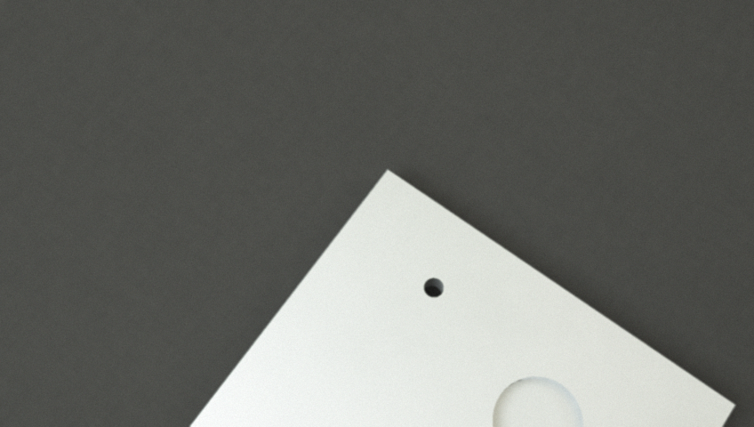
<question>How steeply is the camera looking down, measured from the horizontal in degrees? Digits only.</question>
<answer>72</answer>
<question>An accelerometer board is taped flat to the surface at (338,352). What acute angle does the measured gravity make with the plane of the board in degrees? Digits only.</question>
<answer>90</answer>
